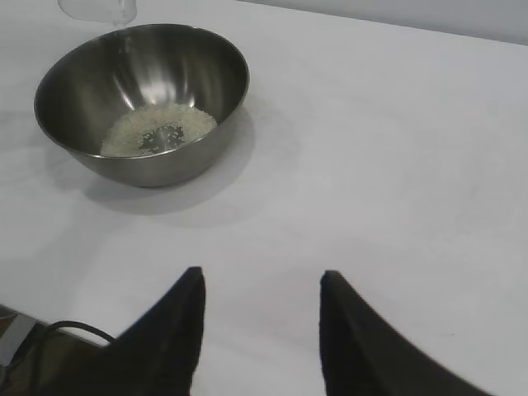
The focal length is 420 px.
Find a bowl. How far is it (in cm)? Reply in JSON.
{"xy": [129, 69], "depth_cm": 37.5}
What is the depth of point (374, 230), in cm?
30.4
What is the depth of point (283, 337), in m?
0.26
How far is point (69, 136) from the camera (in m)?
0.32
